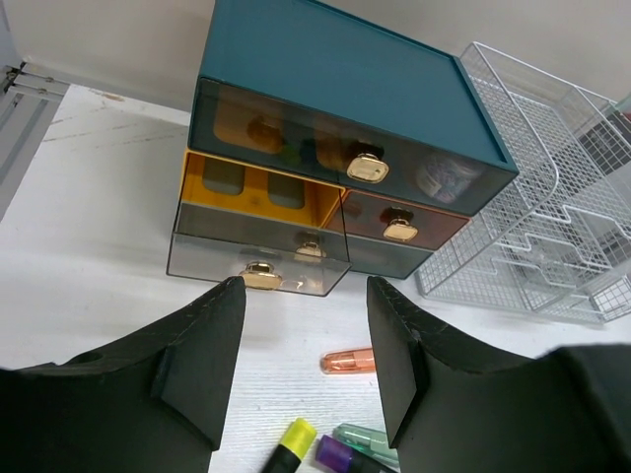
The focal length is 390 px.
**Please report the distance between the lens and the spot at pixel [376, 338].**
Looks like 12.5 cm.

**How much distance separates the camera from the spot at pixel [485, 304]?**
Roughly 60.8 cm from the viewpoint.

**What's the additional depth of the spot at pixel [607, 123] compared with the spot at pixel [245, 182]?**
18.1 cm more distance.

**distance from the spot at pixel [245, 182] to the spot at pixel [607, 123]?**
Straight line: 60.2 cm.

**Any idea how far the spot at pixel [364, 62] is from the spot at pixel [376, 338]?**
37.1 cm or so.

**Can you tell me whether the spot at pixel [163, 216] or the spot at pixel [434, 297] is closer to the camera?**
That's the spot at pixel [163, 216].

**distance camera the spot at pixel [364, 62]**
Its depth is about 41.7 cm.

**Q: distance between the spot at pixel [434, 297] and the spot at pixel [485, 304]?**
9.9 cm

